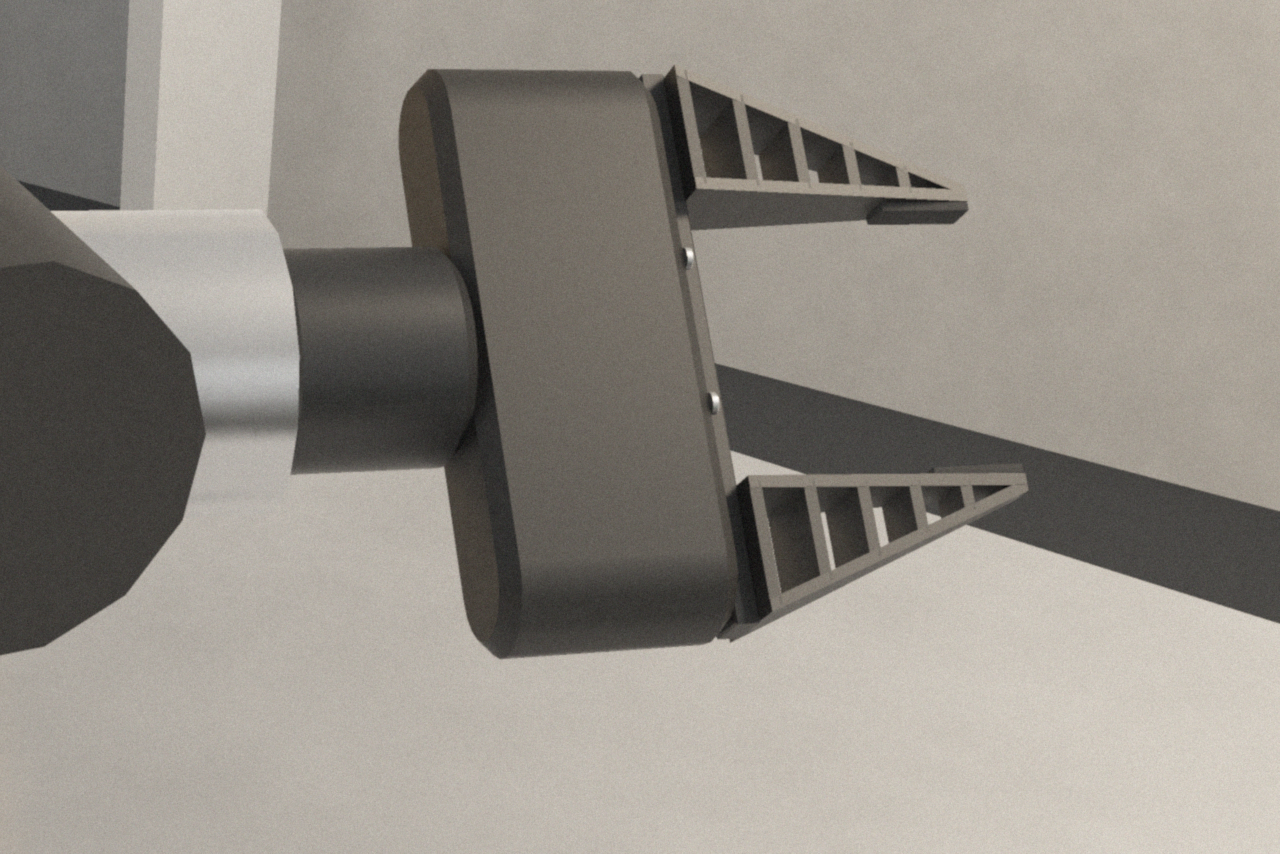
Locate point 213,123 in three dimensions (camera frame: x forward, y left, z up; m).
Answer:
(2.628, 0.394, 0.280)

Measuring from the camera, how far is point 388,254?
0.596m

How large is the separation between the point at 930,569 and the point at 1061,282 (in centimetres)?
162.5

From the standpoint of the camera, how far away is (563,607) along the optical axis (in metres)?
0.586

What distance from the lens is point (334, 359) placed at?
0.577 metres

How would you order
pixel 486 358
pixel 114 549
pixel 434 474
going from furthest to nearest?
pixel 434 474 → pixel 486 358 → pixel 114 549

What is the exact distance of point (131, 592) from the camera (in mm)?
932

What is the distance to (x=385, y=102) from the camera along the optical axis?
2794 millimetres

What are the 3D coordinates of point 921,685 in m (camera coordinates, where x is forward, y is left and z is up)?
(0.938, -0.093, -0.085)

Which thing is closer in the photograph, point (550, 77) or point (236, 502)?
point (236, 502)

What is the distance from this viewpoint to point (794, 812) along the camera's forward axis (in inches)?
33.79

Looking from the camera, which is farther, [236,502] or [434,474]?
[434,474]

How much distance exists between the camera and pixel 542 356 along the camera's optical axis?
1.970 ft

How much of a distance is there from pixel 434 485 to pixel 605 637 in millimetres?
441

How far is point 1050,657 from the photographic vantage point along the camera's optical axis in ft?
3.171

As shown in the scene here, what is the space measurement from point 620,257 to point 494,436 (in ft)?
0.171

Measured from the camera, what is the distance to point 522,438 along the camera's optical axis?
592 millimetres

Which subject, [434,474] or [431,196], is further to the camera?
[434,474]

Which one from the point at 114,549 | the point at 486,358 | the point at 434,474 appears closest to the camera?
the point at 114,549

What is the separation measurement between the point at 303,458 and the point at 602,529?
2.50 inches

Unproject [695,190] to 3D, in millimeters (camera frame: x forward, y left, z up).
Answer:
(633, -12, 53)

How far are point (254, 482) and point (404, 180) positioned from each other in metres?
0.093

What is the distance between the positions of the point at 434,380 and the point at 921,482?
0.117 m
